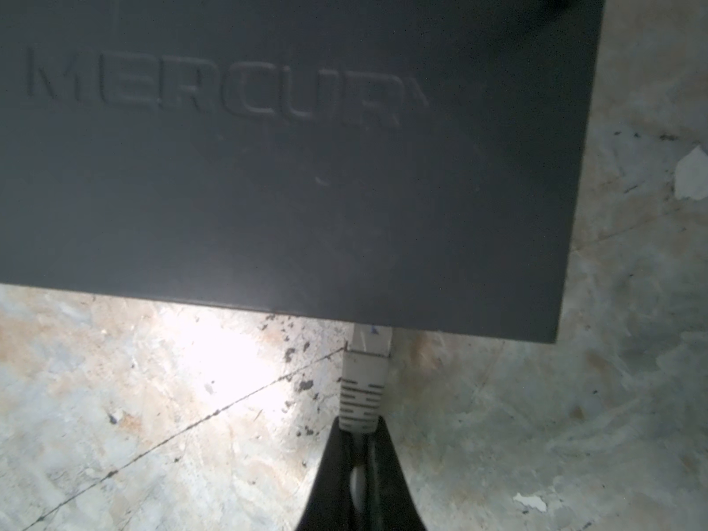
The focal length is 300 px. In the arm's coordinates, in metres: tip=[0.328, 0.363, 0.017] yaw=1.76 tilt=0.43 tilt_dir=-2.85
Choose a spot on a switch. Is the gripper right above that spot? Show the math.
Switch: at (243, 184)
Where the gripper would land: (355, 417)
Offset right in the picture ≈ -0.025 m
Offset up in the picture ≈ 0.069 m
Picture right, in the arm's axes = (cos(yaw), sin(yaw)) = (cos(1.76), sin(1.76)) = (-0.188, 0.982)
Picture up, in the arm's axes = (-sin(yaw), cos(yaw)) = (-0.982, -0.188)
Move = offset right × picture right + offset up × picture up = -0.025 × (-0.188, 0.982) + 0.069 × (-0.982, -0.188) = (-0.063, -0.038) m
Target = tip + move = (0.328, 0.363) + (-0.063, -0.038) = (0.265, 0.325) m
Distance to move = √((-0.063)² + (-0.038)²) = 0.074 m
Lined up (within 0.02 m)? 0.074 ≥ 0.02, so no
